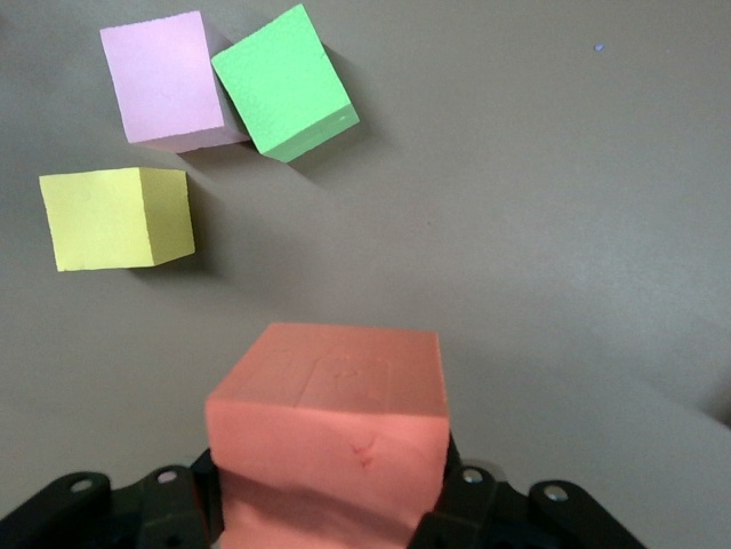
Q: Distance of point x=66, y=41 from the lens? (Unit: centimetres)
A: 30.6 centimetres
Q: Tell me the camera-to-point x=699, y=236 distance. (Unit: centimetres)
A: 31.6 centimetres
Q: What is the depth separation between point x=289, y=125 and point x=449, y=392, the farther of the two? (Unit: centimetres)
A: 9.2 centimetres
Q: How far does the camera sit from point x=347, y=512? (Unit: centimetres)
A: 11.6 centimetres
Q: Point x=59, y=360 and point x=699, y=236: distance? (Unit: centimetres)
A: 49.8 centimetres
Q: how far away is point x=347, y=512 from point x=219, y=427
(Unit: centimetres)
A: 4.1 centimetres
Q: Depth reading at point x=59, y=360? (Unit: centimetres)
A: 35.3 centimetres
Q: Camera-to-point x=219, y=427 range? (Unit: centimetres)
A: 11.3 centimetres
